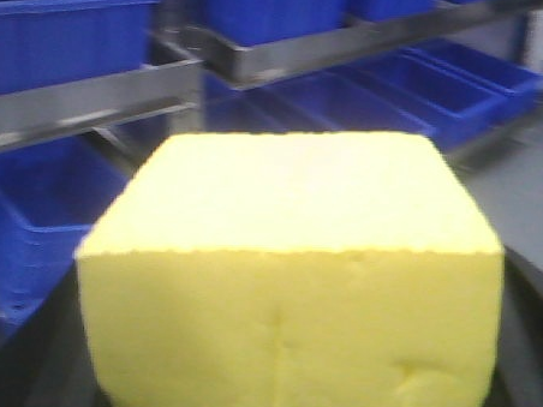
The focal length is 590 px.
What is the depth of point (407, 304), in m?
0.08
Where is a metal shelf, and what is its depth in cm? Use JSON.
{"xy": [53, 106], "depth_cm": 97.5}
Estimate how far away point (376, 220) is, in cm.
8.4
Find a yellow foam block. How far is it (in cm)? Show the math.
Pixel: (291, 256)
Edges: (78, 283), (502, 283)
Apparent size = 502 − 78 = 424 px
Physical size ≈ 5.8 cm
Depth = focal length × physical size ÷ apparent size = 590 × 5.8 ÷ 424 = 8.1 cm
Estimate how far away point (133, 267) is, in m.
0.08
